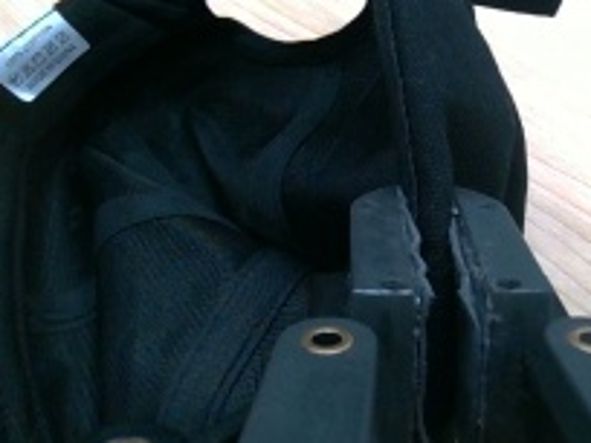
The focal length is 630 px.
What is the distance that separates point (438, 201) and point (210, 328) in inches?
2.73

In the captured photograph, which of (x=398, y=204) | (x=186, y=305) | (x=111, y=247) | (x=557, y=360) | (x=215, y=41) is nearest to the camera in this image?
(x=557, y=360)

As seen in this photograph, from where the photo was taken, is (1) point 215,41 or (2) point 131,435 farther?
(1) point 215,41

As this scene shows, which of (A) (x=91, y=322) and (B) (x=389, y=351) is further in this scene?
(A) (x=91, y=322)

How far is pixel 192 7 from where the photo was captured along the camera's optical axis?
0.692 feet

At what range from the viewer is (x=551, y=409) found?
0.202ft

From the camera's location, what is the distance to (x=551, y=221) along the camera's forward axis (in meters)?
0.220

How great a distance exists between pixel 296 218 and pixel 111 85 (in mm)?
88

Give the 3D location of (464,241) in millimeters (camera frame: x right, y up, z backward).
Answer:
(24, -3, -89)

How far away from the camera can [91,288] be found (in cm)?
18.2

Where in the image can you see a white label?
(33,56)

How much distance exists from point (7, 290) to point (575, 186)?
193 millimetres

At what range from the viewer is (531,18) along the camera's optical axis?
0.308m

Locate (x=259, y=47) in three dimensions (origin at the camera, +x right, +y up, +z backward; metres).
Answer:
(-0.011, 0.057, -0.208)

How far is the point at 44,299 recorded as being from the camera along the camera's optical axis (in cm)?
18.2

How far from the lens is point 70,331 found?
17.6 cm

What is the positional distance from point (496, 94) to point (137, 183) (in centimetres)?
10.9

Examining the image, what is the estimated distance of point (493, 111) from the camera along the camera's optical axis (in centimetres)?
12.1
